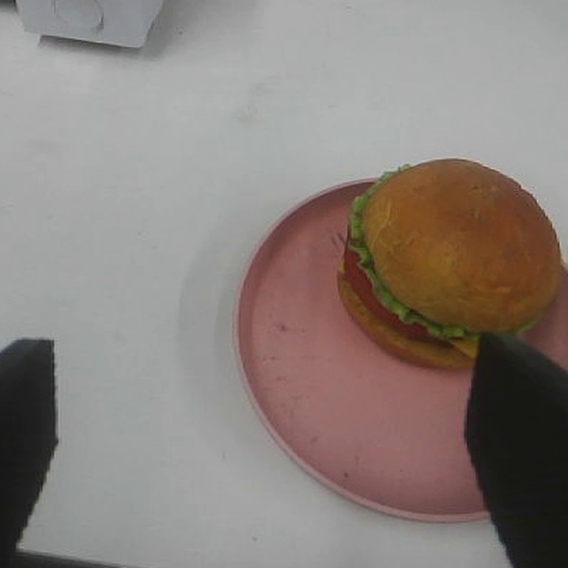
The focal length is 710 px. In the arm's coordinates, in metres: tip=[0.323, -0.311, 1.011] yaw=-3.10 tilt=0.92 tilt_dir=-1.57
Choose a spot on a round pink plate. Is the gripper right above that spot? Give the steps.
Round pink plate: pixel (306, 375)
Spot straight below the gripper: (217, 561)
Offset right in the picture ~ 0.049 m
Offset up in the picture ~ 0.096 m
Picture right, in the arm's axes = (cos(yaw), sin(yaw)) = (cos(-3.10), sin(-3.10)) = (-0.999, -0.042)
Picture up, in the arm's axes = (-sin(yaw), cos(yaw)) = (0.042, -0.999)
Move = offset right * picture right + offset up * picture up = 0.049 * (-0.999, -0.042) + 0.096 * (0.042, -0.999) = (-0.045, -0.098) m
Target = tip + move = (0.323, -0.311) + (-0.045, -0.098) = (0.278, -0.409) m
Distance to move = sqrt((-0.045)**2 + (-0.098)**2) = 0.108 m
Lined up (within 0.02 m)? 0.108 >= 0.02, so no
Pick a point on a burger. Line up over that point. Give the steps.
Burger: pixel (456, 252)
Spot straight below the gripper: (217, 561)
Offset right in the picture ~ 0.112 m
Offset up in the picture ~ 0.127 m
Picture right, in the arm's axes = (cos(yaw), sin(yaw)) = (cos(-3.10), sin(-3.10)) = (-0.999, -0.042)
Picture up, in the arm's axes = (-sin(yaw), cos(yaw)) = (0.042, -0.999)
Move = offset right * picture right + offset up * picture up = 0.112 * (-0.999, -0.042) + 0.127 * (0.042, -0.999) = (-0.107, -0.132) m
Target = tip + move = (0.323, -0.311) + (-0.107, -0.132) = (0.216, -0.443) m
Distance to move = sqrt((-0.107)**2 + (-0.132)**2) = 0.170 m
Lined up before moving (within 0.02 m)? 0.170 >= 0.02, so no
